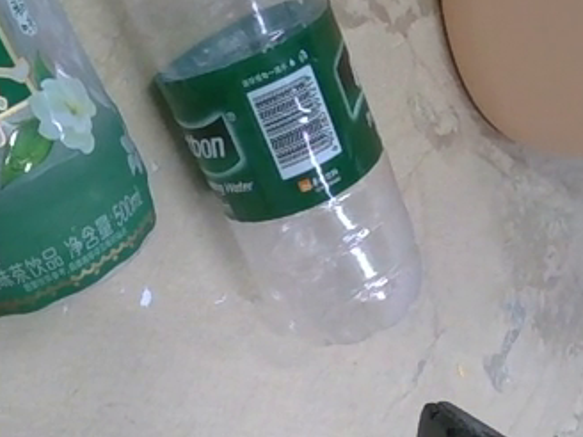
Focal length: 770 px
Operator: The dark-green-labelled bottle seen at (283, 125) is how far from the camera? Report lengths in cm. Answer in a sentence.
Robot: The photo places the dark-green-labelled bottle seen at (283, 125) at a depth of 24.9 cm.
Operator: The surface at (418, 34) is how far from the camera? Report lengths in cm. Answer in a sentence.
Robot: The photo places the surface at (418, 34) at a depth of 38.9 cm.
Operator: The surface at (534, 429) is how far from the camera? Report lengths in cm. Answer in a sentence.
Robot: The photo places the surface at (534, 429) at a depth of 52.1 cm.
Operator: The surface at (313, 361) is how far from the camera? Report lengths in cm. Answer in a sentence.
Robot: The photo places the surface at (313, 361) at a depth of 35.1 cm.
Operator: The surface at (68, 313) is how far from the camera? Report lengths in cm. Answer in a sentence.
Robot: The photo places the surface at (68, 313) at a depth of 25.8 cm.
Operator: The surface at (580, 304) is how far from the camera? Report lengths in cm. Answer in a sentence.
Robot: The photo places the surface at (580, 304) at a depth of 55.2 cm.
